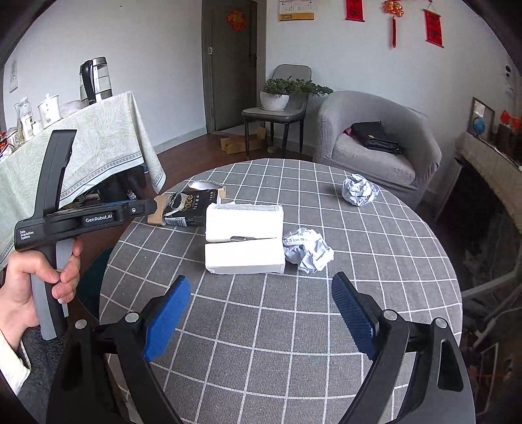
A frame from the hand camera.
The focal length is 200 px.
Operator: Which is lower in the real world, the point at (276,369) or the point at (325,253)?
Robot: It's the point at (276,369).
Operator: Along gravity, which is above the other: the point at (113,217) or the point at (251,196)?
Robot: It's the point at (113,217).
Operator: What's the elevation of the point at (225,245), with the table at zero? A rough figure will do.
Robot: It's 0.04 m up.
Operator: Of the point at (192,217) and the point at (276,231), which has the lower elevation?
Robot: It's the point at (192,217).
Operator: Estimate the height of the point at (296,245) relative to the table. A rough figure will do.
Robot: Its height is 0.04 m.
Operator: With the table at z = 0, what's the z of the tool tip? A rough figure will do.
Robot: I'd estimate 0.06 m.
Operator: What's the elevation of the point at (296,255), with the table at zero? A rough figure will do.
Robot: Its height is 0.03 m.
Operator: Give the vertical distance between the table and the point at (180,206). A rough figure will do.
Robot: It's 0.02 m up.
